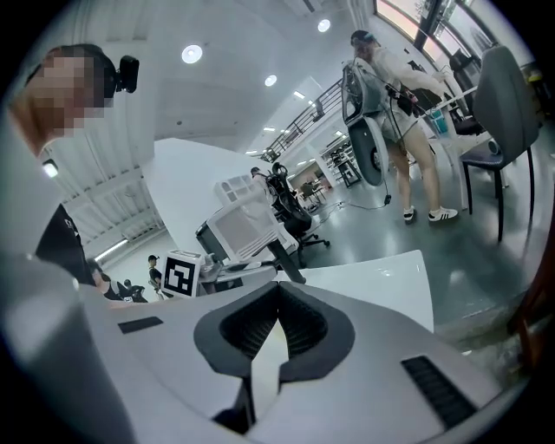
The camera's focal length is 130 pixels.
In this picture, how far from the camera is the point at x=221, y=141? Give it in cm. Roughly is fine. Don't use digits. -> Six hundred thirty-nine centimetres
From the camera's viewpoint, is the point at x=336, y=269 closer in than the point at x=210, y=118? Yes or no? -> Yes
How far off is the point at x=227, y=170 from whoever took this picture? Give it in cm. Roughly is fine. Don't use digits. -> Three hundred twenty-five centimetres
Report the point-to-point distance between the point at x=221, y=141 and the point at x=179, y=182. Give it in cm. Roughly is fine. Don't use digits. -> Five hundred fifty-eight centimetres
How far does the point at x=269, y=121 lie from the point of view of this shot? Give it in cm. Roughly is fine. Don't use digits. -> Six hundred thirty-eight centimetres
